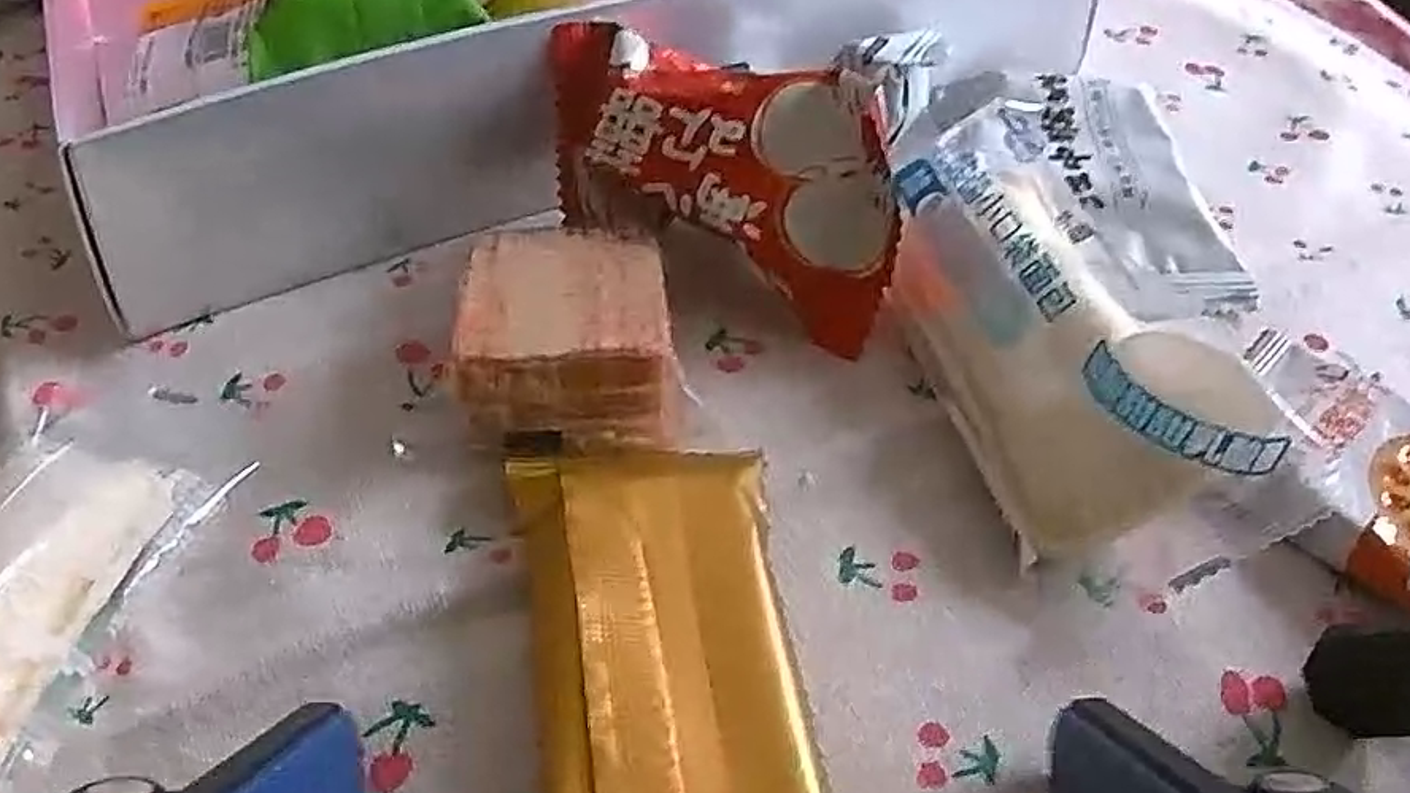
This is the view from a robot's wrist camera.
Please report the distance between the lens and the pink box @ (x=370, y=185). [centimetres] approximately 21.8cm
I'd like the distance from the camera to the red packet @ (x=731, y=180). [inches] approximately 8.0in
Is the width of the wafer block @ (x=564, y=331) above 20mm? yes
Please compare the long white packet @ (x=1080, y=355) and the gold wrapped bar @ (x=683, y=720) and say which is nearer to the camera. the gold wrapped bar
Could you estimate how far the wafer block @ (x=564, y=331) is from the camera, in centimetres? approximately 18.5cm
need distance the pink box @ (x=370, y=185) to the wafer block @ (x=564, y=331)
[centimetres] approximately 6.3cm
